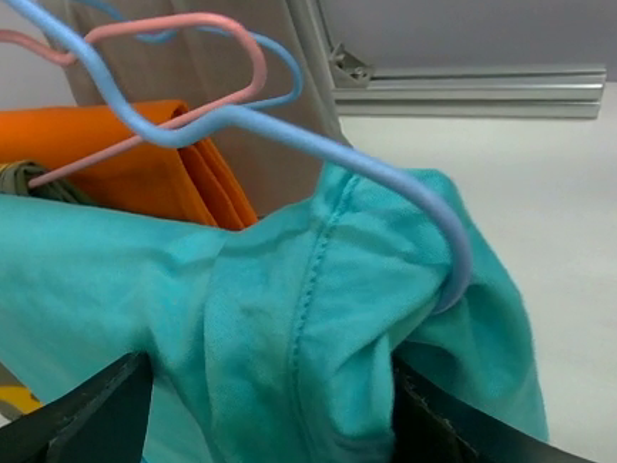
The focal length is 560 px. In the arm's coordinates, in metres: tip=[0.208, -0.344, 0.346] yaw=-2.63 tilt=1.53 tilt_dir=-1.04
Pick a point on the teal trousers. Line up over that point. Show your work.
Teal trousers: pixel (288, 365)
Going straight down, the gripper lands at: (255, 365)
Gap right in the image ≈ 0.019 m
Gap up in the image ≈ -0.021 m
Image right, in the arm's axes = (cos(yaw), sin(yaw)) = (cos(-2.63), sin(-2.63)) = (-0.872, -0.490)
Image up, in the arm's axes = (-sin(yaw), cos(yaw)) = (0.490, -0.872)
Move = gap right · image right + gap up · image up = 0.019 · (-0.872, -0.490) + (-0.021) · (0.490, -0.872) = (-0.027, 0.009) m
New position = tip + move = (0.208, -0.344) + (-0.027, 0.009) = (0.181, -0.335) m
Distance to move = √((-0.027)² + 0.009²) = 0.028 m
Already lined up (within 0.02 m)? 0.028 ≥ 0.02, so no
